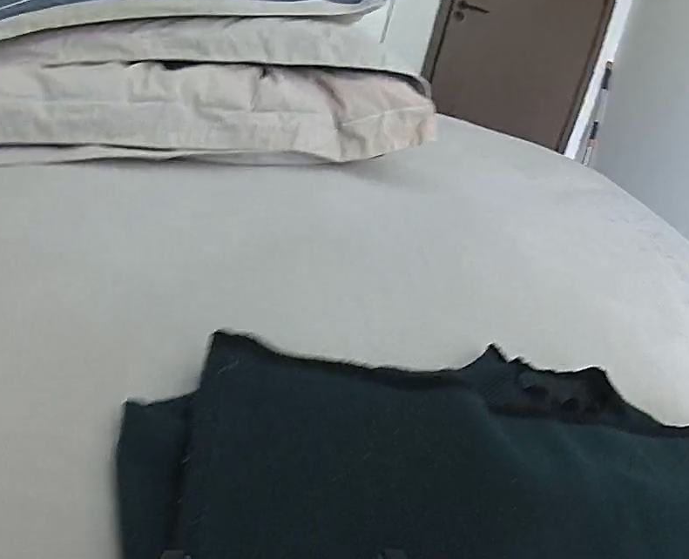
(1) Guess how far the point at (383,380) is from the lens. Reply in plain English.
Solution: 29.5 cm, roughly.
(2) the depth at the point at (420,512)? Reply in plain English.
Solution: The point at (420,512) sits about 21.7 cm away.
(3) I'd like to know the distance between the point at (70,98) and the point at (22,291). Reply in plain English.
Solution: The distance is about 34.4 cm.
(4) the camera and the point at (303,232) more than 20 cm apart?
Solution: Yes.
